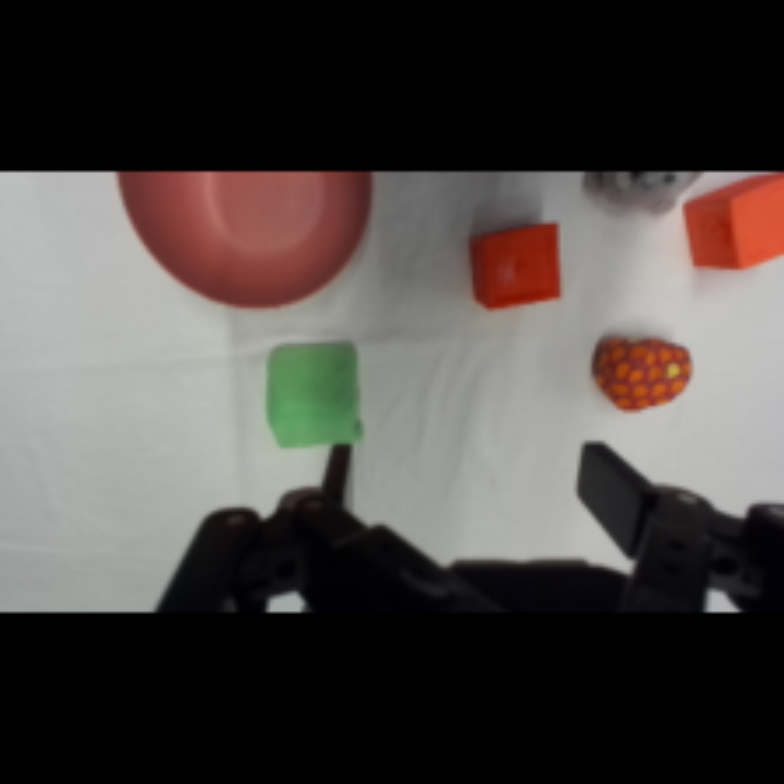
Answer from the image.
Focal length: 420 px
Query: Tell me the distance between the green triangle at (313, 393) and the round pinkish-red bowl at (246, 232).
A. 48 mm B. 256 mm C. 146 mm D. 84 mm
Result: C
Query: How wide does the hand have to open to take the green triangle?
A. 77 mm B. 301 mm C. 152 mm
Result: A
Query: Please report the distance between the lens and the green triangle.
A. 576 mm B. 142 mm C. 361 mm D. 226 mm
Result: C
